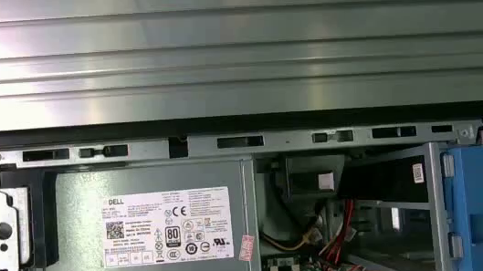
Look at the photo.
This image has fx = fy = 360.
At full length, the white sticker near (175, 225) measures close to 7.6 centimeters.
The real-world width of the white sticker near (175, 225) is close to 4.2 centimeters.
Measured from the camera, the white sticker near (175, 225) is 21.6 centimeters away.
